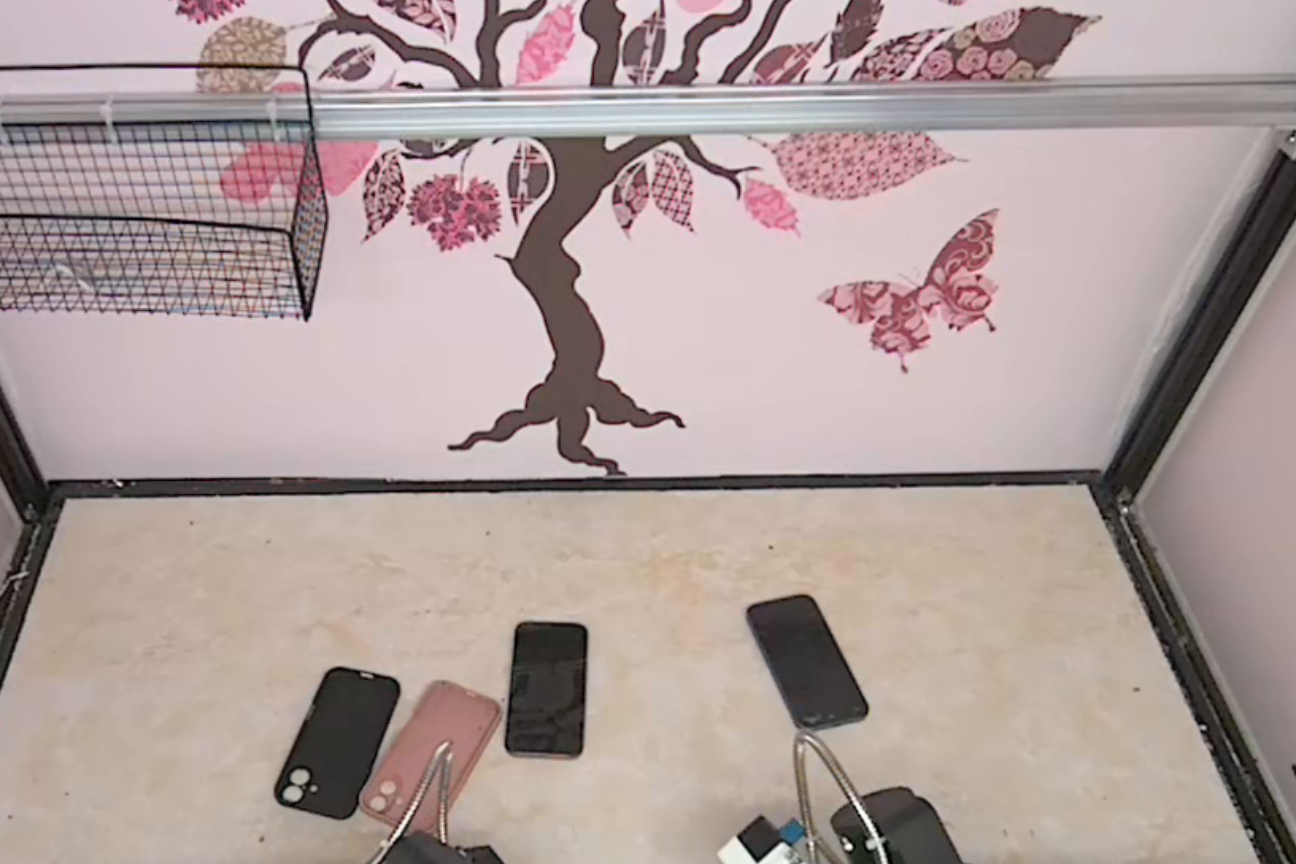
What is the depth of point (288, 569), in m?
1.17
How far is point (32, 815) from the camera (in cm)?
98.6
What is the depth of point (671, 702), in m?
1.06
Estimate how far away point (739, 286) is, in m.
1.11
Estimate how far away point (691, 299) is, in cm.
112.8
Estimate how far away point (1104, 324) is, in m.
1.17
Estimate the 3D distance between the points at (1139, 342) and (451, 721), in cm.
79.9
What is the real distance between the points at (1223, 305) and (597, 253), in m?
0.59
